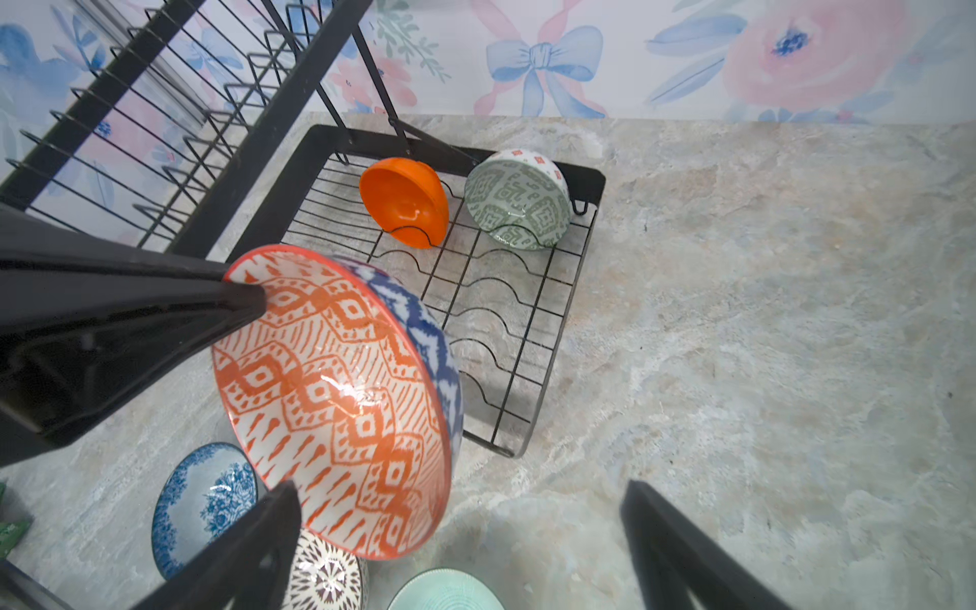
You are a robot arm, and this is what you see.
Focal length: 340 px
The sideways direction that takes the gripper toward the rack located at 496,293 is right.
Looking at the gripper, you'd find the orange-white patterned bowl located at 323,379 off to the left in this shot.
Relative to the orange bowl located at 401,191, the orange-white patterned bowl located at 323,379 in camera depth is closer.
